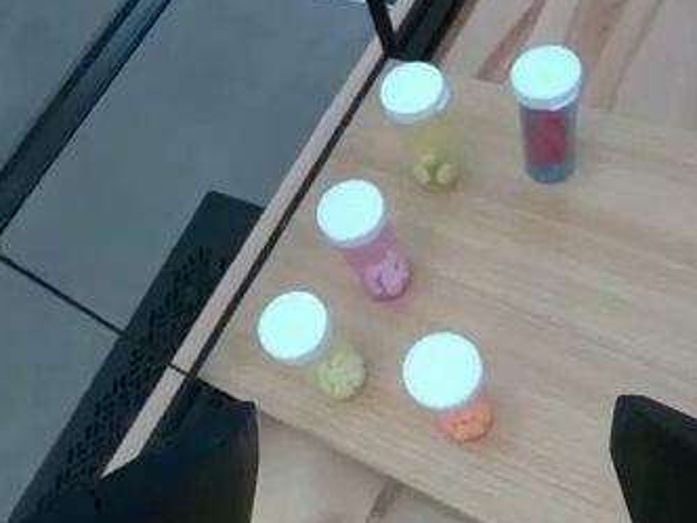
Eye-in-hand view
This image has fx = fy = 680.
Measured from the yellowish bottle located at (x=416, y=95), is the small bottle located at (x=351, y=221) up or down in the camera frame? down
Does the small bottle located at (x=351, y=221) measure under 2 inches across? Yes.
